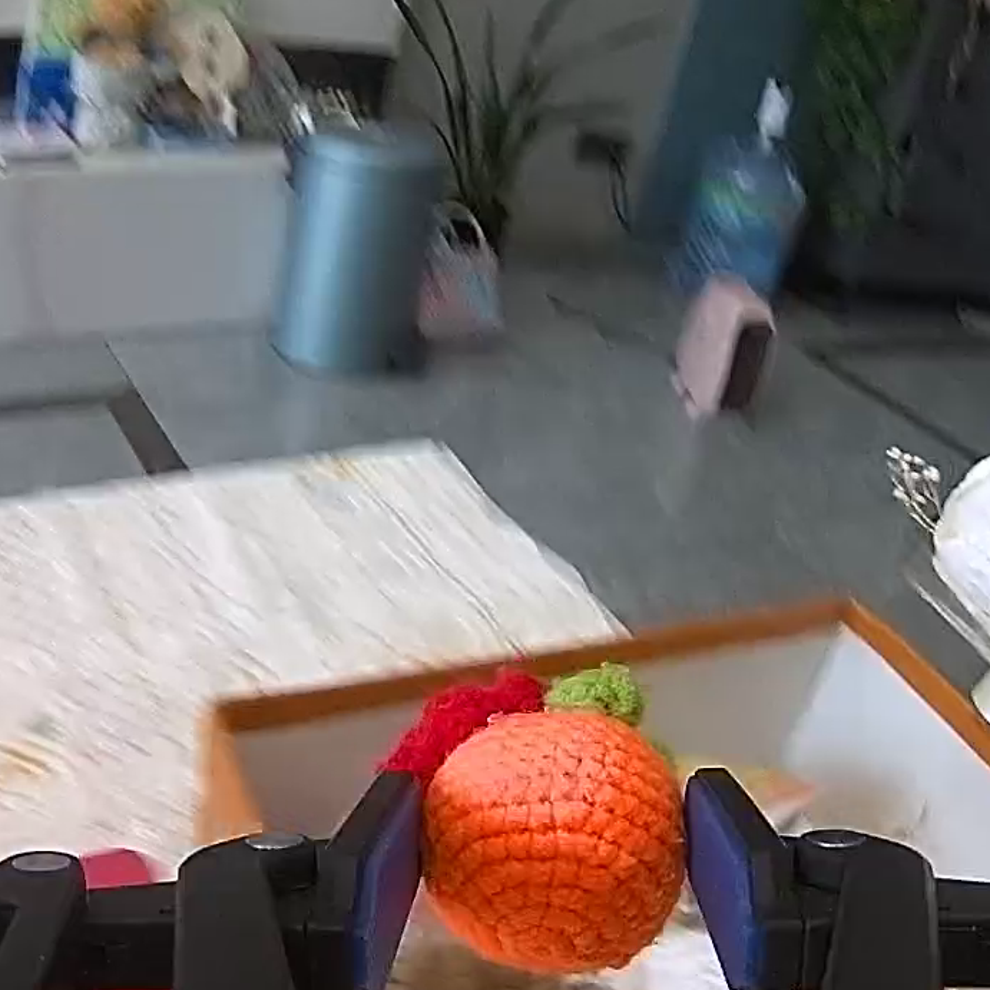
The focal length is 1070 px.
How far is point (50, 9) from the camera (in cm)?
146.0
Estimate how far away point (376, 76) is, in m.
1.916
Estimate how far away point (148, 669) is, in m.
0.474
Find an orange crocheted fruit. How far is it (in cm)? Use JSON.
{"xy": [556, 854], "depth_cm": 12.5}
